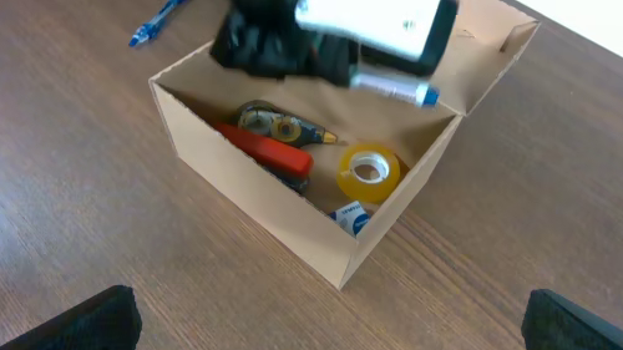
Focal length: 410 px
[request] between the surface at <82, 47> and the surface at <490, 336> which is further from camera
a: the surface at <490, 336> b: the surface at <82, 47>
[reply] b: the surface at <82, 47>
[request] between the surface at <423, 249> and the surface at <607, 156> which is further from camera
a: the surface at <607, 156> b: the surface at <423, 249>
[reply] a: the surface at <607, 156>
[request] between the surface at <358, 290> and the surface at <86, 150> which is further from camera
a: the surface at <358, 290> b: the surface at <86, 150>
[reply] b: the surface at <86, 150>
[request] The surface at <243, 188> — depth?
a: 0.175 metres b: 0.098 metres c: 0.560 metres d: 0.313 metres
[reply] d: 0.313 metres
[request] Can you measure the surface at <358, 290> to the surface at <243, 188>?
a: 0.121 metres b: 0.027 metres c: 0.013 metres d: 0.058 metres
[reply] a: 0.121 metres
